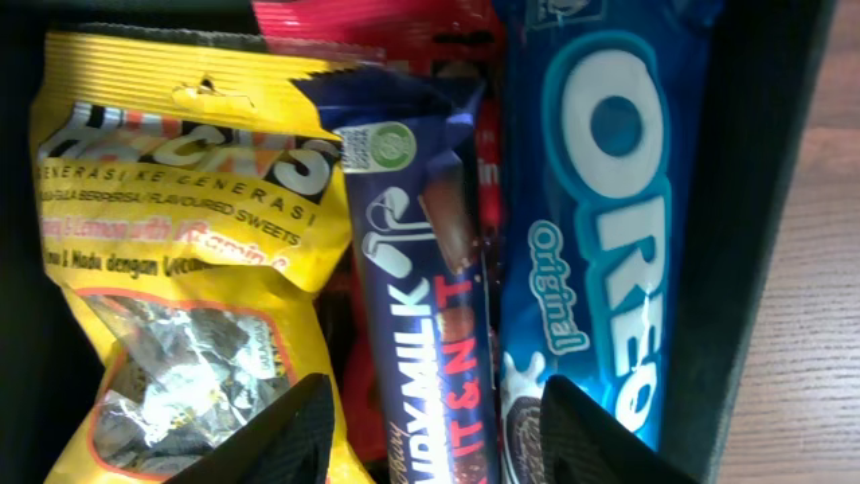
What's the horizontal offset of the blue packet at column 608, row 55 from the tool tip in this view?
My estimate is 3.6 cm right.
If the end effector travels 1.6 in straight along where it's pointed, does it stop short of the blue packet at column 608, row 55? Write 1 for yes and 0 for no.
0
